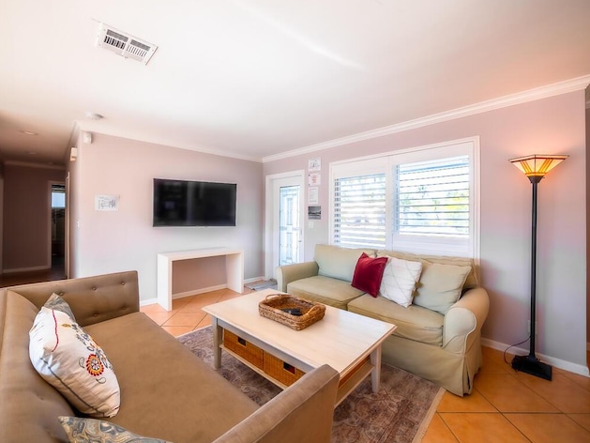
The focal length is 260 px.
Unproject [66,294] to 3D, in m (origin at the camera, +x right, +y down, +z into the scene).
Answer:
(-1.62, 0.51, 1.81)

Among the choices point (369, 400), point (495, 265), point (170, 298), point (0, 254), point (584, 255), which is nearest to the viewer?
point (369, 400)

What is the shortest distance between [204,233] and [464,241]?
3.55 metres

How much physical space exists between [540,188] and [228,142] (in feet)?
12.0

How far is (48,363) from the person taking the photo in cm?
91

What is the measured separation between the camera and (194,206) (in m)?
3.89

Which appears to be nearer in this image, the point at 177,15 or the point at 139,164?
the point at 177,15

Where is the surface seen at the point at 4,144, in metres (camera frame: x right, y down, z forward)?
(-4.61, -1.22, 4.06)

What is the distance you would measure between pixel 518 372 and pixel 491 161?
1850mm

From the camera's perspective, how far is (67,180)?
15.6 ft

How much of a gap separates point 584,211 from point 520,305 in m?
0.93

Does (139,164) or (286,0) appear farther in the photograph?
(139,164)

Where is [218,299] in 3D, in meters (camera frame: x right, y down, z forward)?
(-1.14, 1.16, 3.82)

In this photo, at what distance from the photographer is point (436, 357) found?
192cm

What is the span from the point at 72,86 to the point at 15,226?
5363 mm

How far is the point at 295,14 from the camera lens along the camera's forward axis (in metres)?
1.44

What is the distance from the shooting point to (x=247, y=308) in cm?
212

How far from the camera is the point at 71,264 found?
155 inches

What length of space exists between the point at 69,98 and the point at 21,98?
0.47 m

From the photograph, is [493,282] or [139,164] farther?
[139,164]

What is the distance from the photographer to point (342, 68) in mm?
1947

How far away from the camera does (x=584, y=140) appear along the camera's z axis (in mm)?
2114

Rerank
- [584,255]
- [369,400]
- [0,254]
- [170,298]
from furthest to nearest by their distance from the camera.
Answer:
[0,254]
[170,298]
[584,255]
[369,400]
